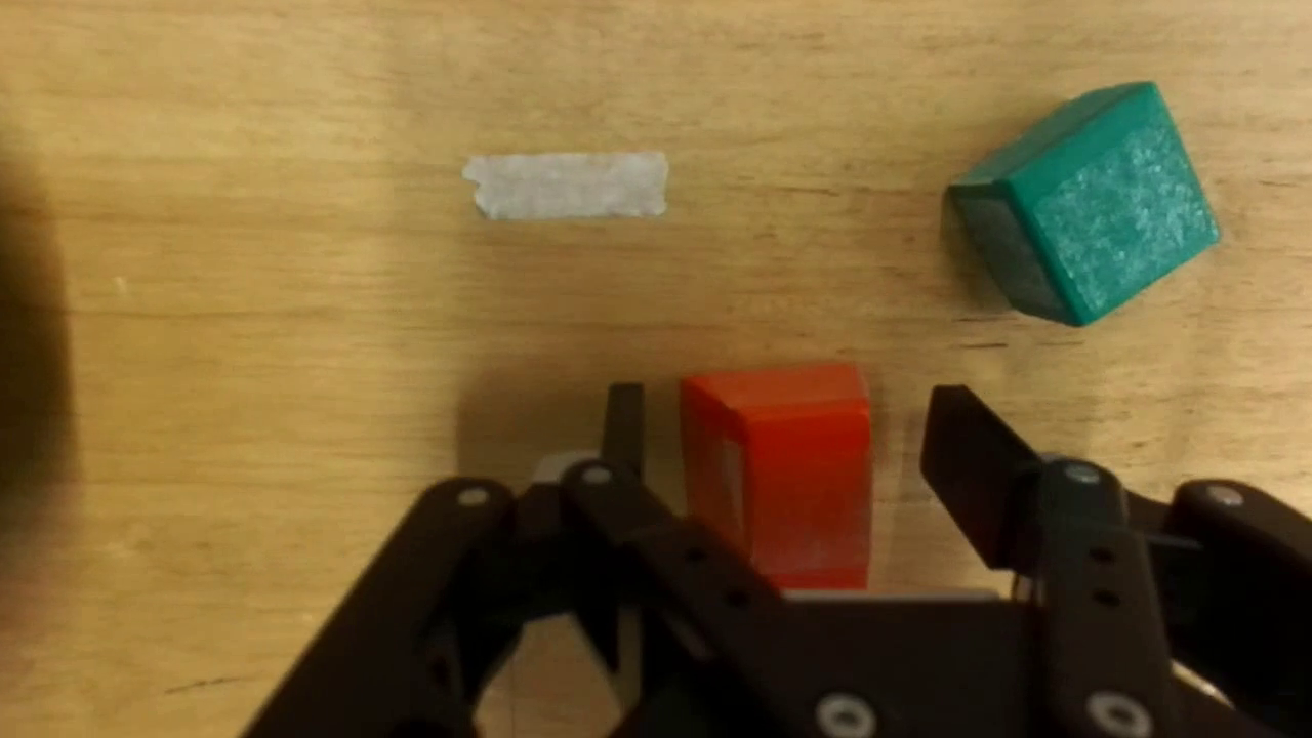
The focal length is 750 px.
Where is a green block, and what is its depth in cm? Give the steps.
Pixel: (1111, 211)
Edges: (1037, 124), (1144, 289)
Apparent size = sqrt((1144 - 1037)**2 + (289 - 124)**2) = 197 px
True size ~ 3.8 cm
Distance from the camera = focal length * true size / apparent size = 750 * 3.8 / 197 = 14.5 cm
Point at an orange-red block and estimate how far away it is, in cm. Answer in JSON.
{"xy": [809, 493], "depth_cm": 13.7}
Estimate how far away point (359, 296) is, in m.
0.156
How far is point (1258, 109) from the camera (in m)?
0.161
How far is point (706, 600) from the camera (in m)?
0.087
